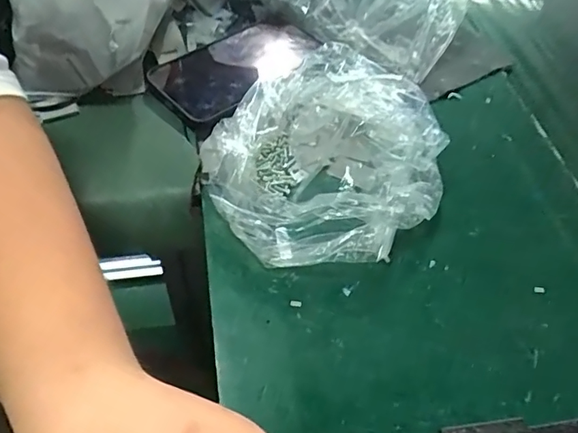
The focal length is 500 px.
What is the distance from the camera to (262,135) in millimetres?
351

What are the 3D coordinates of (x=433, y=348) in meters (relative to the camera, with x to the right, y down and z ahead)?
(0.086, 0.079, 0.300)

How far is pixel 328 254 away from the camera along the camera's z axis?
1.037 feet

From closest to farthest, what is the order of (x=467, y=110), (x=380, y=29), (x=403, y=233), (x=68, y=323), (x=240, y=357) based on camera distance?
1. (x=68, y=323)
2. (x=240, y=357)
3. (x=403, y=233)
4. (x=467, y=110)
5. (x=380, y=29)

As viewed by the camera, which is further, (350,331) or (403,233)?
(403,233)

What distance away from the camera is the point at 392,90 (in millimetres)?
353

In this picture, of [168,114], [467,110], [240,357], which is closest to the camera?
[240,357]

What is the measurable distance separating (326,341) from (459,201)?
154 mm

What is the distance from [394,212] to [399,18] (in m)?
0.258

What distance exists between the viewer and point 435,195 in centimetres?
35.3

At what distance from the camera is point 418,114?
0.350 meters

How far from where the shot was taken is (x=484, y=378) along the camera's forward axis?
11.42 inches

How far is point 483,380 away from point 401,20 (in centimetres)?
35.3

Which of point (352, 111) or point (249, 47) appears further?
point (249, 47)

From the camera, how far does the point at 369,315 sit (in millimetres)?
308

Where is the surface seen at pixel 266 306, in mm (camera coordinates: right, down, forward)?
(-14, 55, 307)

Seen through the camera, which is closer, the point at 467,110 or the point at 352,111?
the point at 352,111

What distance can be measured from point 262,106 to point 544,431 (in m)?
0.263

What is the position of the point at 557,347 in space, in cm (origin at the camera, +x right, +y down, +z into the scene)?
(16.4, 8.0, 30.7)

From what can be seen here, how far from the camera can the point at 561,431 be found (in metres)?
0.212

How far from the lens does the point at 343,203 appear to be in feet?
1.053

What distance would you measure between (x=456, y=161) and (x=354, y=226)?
0.416 feet

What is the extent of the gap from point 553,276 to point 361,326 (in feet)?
0.446
